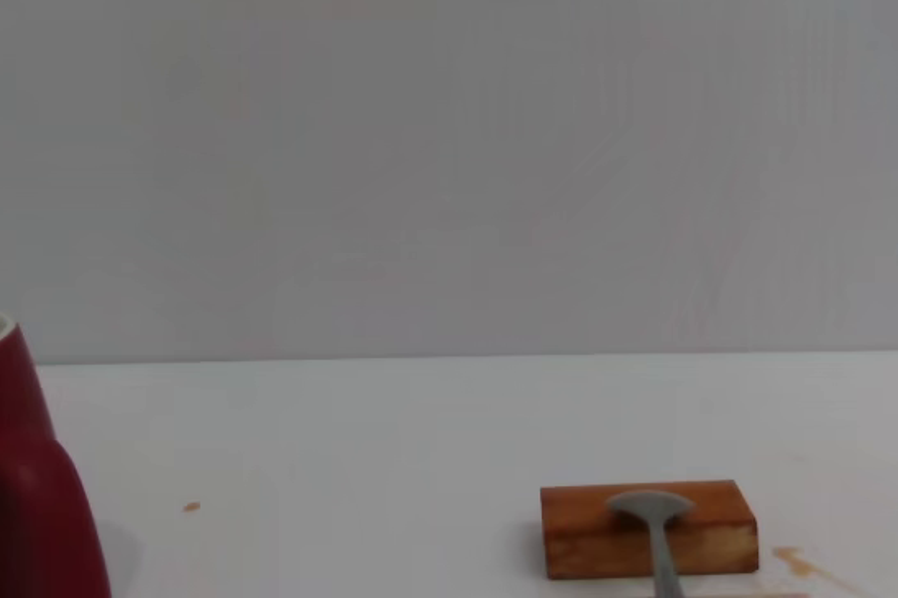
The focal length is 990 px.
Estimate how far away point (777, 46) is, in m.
0.439
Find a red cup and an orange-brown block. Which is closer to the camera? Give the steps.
Red cup: pixel (0, 511), depth: about 23.0 cm
Orange-brown block: pixel (591, 541), depth: about 29.3 cm
Comparison: 23.0 < 29.3
Closer to the camera: red cup
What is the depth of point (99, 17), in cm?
47.6
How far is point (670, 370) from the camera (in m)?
0.459
